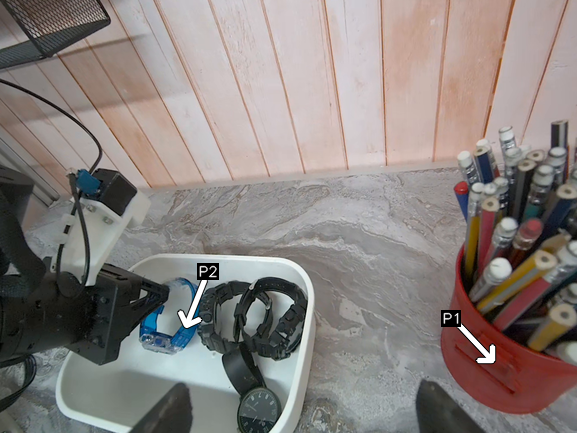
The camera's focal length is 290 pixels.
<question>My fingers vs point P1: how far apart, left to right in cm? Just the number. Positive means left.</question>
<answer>-11.6</answer>
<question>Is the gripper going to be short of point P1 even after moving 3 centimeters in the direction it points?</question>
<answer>Yes.</answer>
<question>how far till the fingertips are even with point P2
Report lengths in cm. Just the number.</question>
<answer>17.7</answer>
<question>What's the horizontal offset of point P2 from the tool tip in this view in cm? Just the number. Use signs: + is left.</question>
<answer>+13.5</answer>
